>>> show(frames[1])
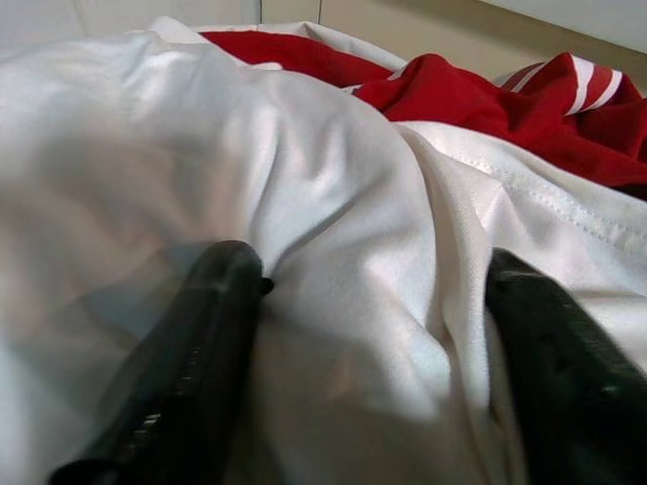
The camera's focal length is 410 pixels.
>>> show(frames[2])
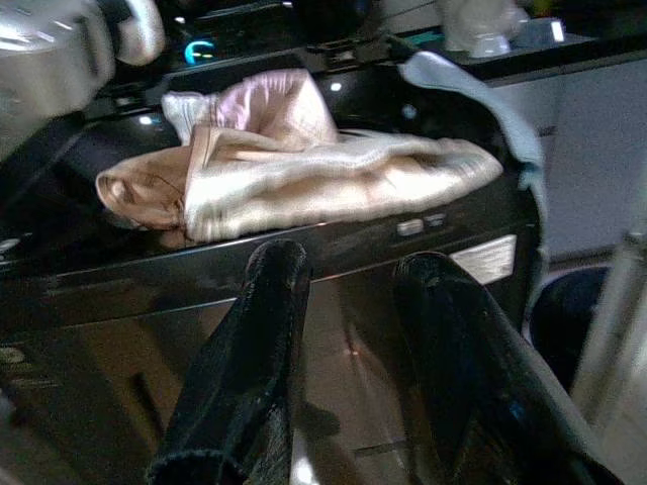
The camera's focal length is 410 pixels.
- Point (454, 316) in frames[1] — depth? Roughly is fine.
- Roughly 78mm.
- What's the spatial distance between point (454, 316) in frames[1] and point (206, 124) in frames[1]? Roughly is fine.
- I get 91mm.
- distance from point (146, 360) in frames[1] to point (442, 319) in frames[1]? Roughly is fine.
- That's roughly 54mm.
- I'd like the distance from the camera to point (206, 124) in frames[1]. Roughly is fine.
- It's about 125mm away.
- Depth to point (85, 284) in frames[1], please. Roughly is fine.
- Point (85, 284) in frames[1] sits about 94mm away.
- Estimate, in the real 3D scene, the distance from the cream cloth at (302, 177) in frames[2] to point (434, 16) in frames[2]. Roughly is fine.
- About 887mm apart.
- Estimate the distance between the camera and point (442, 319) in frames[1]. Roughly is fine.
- Maybe 81mm.
